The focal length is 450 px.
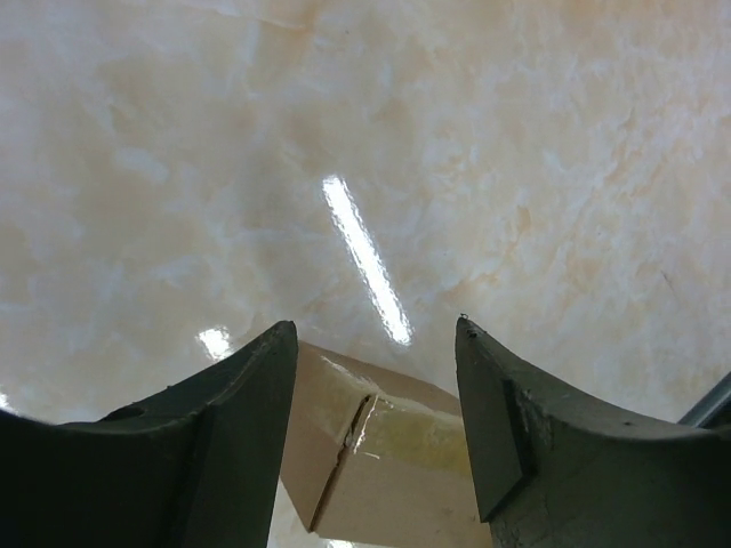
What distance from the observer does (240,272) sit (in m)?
0.256

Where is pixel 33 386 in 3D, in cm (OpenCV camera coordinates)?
(-16.8, 5.6, 22.0)

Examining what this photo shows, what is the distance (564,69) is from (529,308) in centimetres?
18.7

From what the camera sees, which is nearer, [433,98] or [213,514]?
[213,514]

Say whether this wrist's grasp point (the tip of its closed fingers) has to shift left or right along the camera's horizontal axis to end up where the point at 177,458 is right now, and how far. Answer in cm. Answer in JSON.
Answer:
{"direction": "left", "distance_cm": 2.8}

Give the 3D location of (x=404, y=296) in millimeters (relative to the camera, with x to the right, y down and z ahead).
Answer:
(23, 15, 302)

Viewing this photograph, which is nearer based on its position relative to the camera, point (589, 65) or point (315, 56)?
point (315, 56)

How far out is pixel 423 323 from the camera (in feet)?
1.020

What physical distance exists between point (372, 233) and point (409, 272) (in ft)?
0.124

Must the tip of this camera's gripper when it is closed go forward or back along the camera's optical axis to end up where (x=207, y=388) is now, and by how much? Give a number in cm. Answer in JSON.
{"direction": "back", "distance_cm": 6.1}

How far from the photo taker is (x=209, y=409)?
0.254 feet

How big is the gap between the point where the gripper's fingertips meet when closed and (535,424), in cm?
7.9

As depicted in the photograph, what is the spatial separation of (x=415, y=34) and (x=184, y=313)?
0.223 meters

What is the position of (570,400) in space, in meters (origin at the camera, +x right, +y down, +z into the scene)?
(0.037, 0.023, 0.082)

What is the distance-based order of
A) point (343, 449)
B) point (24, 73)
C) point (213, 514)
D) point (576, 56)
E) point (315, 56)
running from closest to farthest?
point (213, 514)
point (343, 449)
point (24, 73)
point (315, 56)
point (576, 56)

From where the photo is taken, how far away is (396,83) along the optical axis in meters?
0.284

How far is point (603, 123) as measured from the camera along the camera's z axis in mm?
363

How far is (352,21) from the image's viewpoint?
0.267 metres

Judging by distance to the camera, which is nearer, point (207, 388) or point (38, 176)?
point (207, 388)

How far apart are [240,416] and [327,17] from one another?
0.816ft

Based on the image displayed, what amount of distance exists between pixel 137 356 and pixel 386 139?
0.194 meters

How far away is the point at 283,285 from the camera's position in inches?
10.52

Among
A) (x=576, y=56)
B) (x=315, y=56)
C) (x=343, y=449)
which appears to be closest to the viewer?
(x=343, y=449)

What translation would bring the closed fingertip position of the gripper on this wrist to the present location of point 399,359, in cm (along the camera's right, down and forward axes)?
(1.8, 3.9, 15.7)

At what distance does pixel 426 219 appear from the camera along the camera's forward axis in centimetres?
30.3

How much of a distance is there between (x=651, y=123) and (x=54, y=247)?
1.484 feet

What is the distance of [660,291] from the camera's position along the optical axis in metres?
0.417
